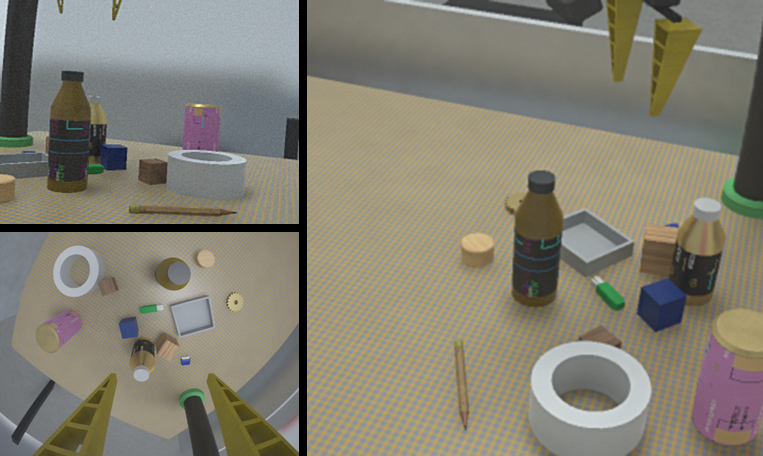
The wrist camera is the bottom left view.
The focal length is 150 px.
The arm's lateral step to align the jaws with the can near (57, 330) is 194 millimetres left.
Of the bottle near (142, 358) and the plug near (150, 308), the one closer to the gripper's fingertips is the bottle.
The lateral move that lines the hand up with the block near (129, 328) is 60 millimetres left.
